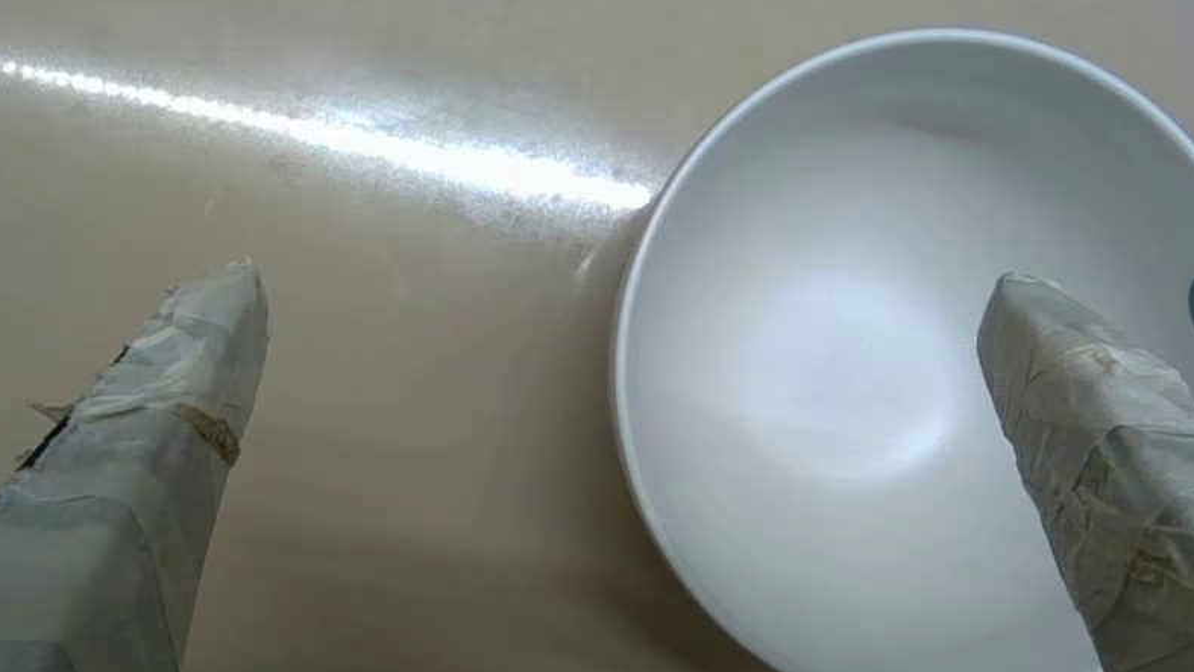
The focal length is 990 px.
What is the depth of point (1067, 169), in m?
0.18
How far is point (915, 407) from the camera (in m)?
0.21
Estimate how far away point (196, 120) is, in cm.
21.5
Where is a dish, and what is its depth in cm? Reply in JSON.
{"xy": [864, 410], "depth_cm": 20.9}
